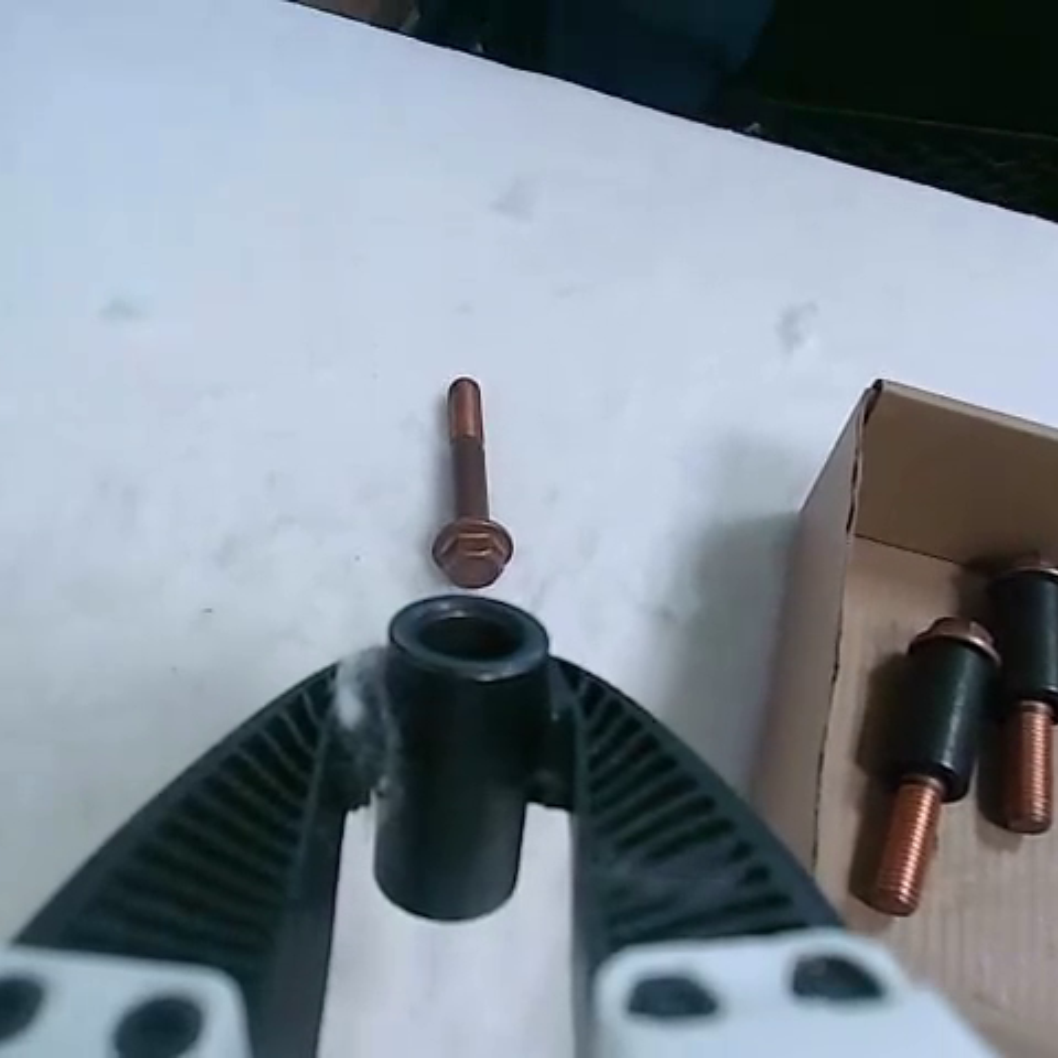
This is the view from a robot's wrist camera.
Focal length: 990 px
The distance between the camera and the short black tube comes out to 5 in.
